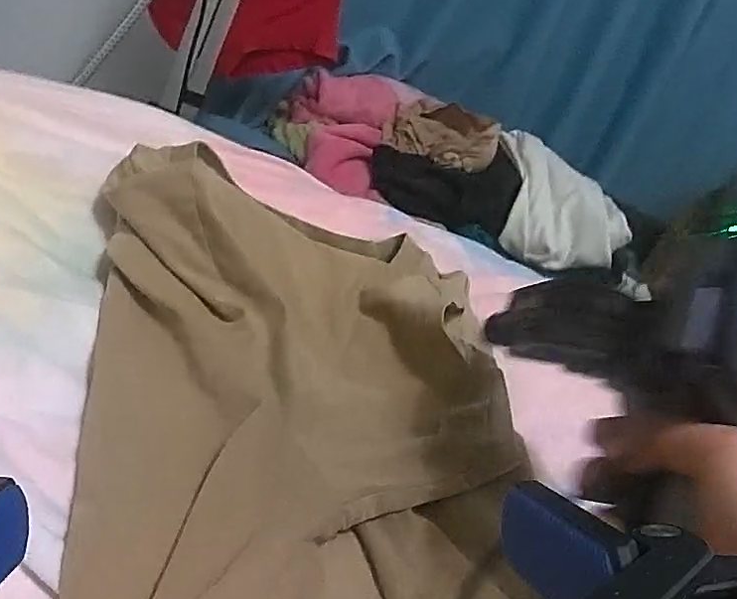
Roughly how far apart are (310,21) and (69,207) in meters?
0.98

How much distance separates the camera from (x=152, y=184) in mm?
411

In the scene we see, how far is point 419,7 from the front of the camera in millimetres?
1554

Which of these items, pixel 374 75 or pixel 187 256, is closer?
pixel 187 256

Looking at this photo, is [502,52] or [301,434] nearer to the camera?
[301,434]

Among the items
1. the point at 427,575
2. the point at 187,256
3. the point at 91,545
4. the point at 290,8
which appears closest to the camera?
the point at 91,545

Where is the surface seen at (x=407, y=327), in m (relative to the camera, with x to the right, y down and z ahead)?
(0.021, 0.015, 0.398)

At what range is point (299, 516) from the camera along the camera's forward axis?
0.28m

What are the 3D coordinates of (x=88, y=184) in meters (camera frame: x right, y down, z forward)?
(-0.180, -0.076, 0.447)

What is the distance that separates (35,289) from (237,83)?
1153 mm

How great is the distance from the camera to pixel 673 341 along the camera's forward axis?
22.9 centimetres

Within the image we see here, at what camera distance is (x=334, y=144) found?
1370 millimetres

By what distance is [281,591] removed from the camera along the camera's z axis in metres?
0.24

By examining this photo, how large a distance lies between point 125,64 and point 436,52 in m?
0.70

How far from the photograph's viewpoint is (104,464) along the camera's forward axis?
26.3 cm

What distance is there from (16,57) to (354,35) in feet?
2.60

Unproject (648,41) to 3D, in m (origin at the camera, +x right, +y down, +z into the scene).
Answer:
(0.734, -0.651, 1.708)

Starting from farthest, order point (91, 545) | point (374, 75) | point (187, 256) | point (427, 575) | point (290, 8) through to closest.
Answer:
point (374, 75)
point (290, 8)
point (187, 256)
point (427, 575)
point (91, 545)

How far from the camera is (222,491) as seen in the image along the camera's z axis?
0.879 ft

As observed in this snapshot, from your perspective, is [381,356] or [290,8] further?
[290,8]

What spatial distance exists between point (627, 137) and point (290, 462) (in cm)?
169.9

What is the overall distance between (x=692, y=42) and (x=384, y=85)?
87.9 cm

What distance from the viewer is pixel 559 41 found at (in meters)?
1.67
